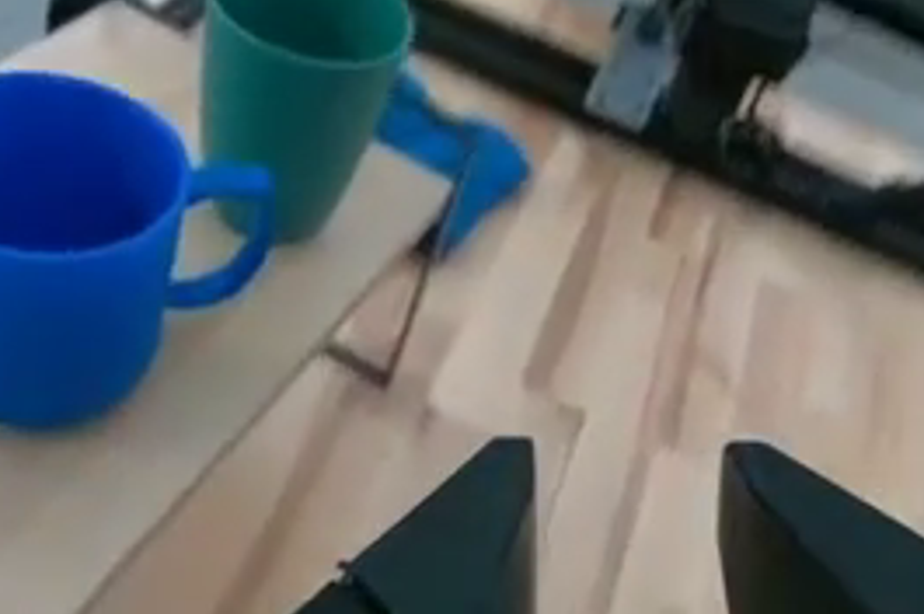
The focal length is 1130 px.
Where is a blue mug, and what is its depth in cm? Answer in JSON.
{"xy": [43, 179], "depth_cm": 38.2}
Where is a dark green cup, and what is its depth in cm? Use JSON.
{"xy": [329, 19], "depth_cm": 46.5}
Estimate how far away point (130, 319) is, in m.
0.358
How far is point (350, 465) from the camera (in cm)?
61.2
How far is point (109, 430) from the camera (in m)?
0.414
